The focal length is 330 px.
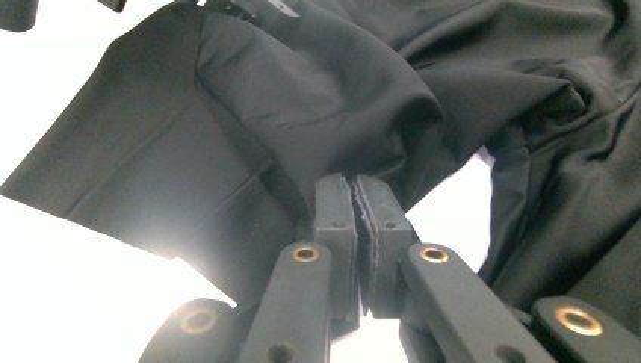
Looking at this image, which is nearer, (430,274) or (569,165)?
(430,274)

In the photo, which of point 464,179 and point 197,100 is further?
point 197,100

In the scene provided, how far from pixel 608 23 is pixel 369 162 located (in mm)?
155

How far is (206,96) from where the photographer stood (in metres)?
0.159

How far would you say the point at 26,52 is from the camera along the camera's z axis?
0.613 feet

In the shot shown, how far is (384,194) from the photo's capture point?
0.091 meters

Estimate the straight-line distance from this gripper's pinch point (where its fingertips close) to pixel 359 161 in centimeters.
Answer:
1.9

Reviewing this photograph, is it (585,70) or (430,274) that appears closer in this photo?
(430,274)

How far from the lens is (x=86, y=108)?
0.149 m

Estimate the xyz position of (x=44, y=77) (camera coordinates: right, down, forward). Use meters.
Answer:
(-0.150, -0.056, 0.177)

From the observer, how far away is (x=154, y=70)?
0.162 meters

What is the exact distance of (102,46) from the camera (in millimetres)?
188

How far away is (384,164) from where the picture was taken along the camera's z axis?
0.408 feet

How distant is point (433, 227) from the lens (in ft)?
0.413

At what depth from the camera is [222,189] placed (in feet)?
0.402

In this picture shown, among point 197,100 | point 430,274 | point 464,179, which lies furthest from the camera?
point 197,100

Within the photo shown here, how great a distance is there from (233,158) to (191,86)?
55 millimetres

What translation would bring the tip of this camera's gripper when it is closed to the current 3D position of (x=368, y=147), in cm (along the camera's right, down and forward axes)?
(0.9, -1.9, 1.0)

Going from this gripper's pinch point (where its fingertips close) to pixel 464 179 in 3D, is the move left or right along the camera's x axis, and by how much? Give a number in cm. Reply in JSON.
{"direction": "right", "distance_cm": 4.5}

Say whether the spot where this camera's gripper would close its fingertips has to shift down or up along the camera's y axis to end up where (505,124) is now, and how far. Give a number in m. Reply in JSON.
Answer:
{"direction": "up", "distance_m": 0.028}

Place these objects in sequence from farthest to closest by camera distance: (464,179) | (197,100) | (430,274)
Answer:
(197,100)
(464,179)
(430,274)

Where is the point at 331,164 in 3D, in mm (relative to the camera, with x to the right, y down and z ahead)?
(4, -6, 120)

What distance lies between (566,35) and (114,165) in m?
0.225

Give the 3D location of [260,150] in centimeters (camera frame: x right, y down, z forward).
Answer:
(-2.4, -1.2, 13.4)

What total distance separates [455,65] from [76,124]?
174 mm

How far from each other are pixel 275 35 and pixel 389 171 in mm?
99

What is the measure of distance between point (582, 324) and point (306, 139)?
0.318 feet
